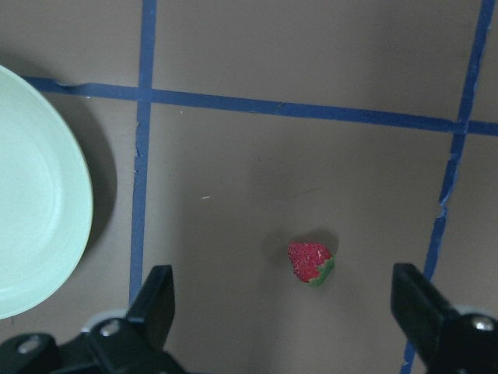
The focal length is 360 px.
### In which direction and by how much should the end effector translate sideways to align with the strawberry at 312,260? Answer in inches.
Right: 1.1 in.

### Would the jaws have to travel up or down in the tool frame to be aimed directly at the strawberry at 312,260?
Down.

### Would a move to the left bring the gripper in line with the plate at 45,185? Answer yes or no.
Yes.

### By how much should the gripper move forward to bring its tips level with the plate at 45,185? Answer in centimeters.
11.2 cm.

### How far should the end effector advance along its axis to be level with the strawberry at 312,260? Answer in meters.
0.104 m.

